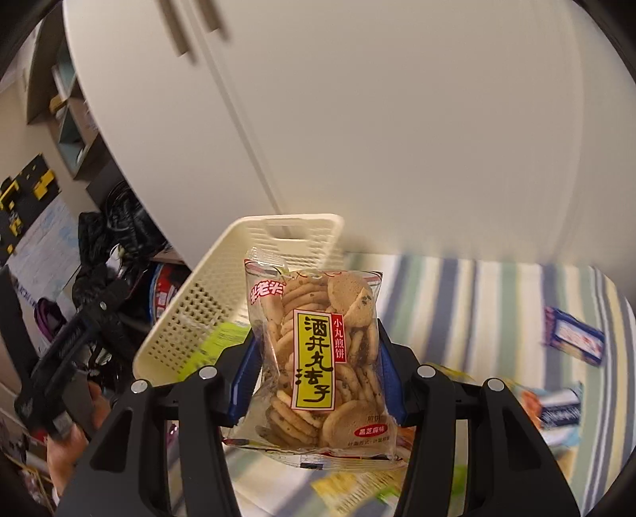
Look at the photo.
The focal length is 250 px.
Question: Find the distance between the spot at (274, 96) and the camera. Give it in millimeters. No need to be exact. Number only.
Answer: 252

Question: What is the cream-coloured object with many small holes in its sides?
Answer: It is a perforated basket that appears to be made of plastic.

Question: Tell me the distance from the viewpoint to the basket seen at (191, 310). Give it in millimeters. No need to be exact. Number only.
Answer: 313

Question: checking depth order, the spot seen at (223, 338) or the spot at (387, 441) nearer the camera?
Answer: spot at (387, 441)

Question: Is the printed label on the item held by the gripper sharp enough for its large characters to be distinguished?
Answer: Yes, the large characters on the label are clearly distinguishable.

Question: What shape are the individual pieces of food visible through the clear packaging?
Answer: The pieces of food are round and flat, like discs.

